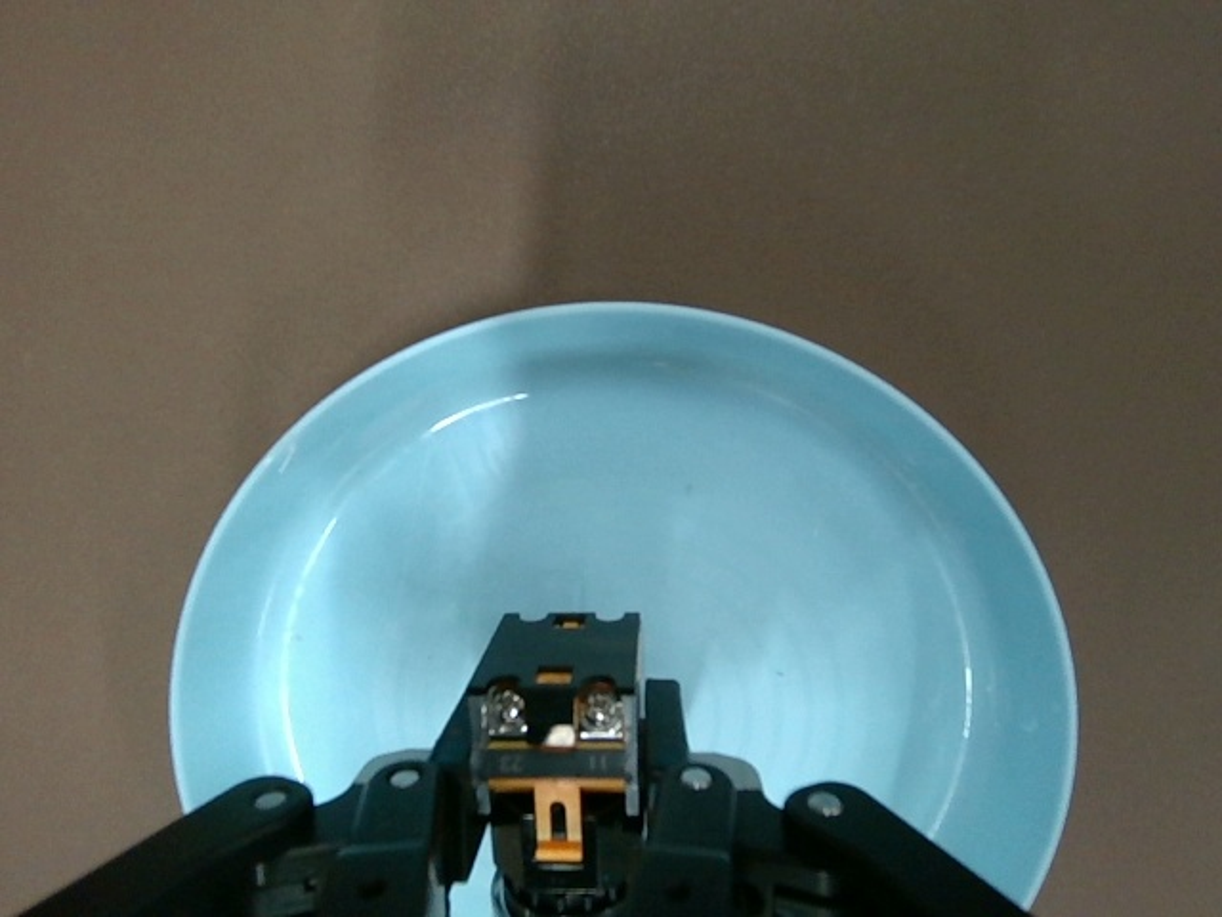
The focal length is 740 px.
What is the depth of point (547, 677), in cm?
12.2
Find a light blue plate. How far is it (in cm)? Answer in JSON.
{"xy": [690, 469], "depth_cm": 15.3}
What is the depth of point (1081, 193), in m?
0.15
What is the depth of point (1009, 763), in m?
0.16
